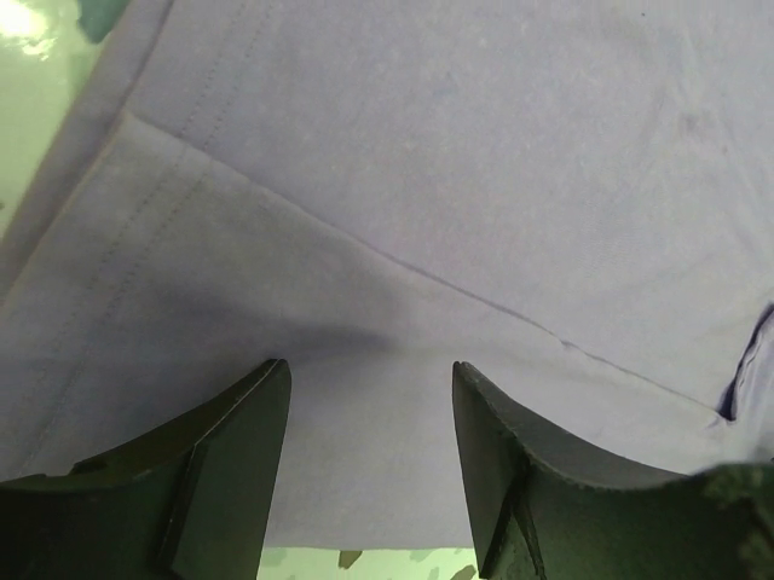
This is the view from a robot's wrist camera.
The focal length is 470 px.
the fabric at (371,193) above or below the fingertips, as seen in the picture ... Above.
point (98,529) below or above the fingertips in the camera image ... Below.
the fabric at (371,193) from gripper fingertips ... 5.7 cm.
